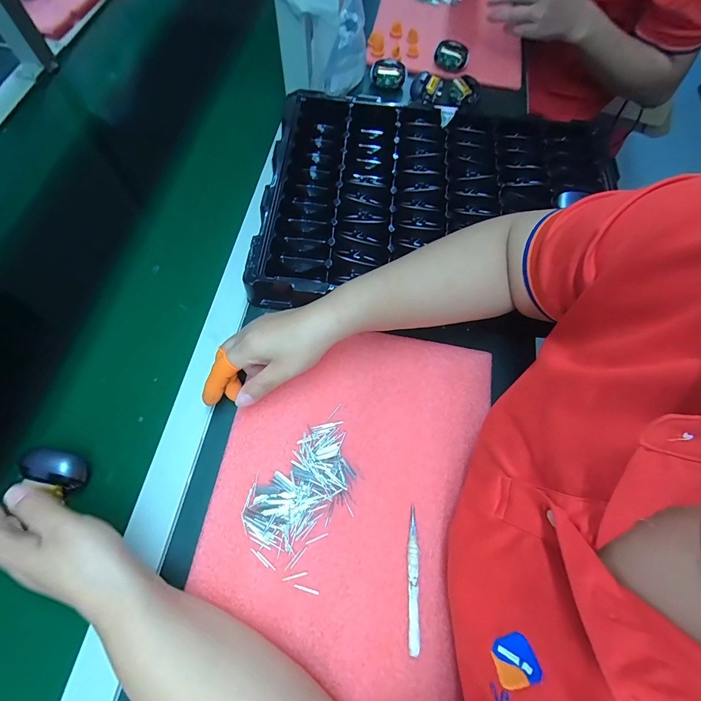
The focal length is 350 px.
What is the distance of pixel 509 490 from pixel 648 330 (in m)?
0.136

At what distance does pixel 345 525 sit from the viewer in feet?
1.085

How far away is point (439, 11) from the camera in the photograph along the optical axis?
2.302 feet

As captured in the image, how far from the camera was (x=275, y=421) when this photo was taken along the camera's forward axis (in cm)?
36.5

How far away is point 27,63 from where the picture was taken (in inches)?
22.51

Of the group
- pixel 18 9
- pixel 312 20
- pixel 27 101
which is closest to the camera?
pixel 312 20

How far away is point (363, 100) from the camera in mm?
517

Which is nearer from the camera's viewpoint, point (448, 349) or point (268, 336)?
point (268, 336)

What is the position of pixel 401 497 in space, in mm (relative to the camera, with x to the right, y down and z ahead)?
(50, 143, 345)

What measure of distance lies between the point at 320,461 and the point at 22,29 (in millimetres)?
781

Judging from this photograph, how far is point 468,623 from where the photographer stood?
24.5 cm

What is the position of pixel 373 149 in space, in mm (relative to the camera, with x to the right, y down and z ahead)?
(35, -306, 540)

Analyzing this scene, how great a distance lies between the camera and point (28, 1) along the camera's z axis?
66.5 cm

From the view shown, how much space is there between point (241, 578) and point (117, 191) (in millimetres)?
856

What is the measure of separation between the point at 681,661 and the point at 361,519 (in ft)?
0.745

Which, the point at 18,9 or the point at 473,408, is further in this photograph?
the point at 18,9

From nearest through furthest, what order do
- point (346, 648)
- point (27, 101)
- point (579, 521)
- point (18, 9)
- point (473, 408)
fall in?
point (579, 521)
point (346, 648)
point (473, 408)
point (18, 9)
point (27, 101)

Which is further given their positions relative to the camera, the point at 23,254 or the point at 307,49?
the point at 23,254

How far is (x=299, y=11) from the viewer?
1.489 feet

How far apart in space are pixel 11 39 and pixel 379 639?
0.939 metres

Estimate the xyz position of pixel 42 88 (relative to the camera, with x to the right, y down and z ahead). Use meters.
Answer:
(-0.514, -0.437, 0.591)

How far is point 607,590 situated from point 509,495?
0.259 ft

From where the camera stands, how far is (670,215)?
200mm
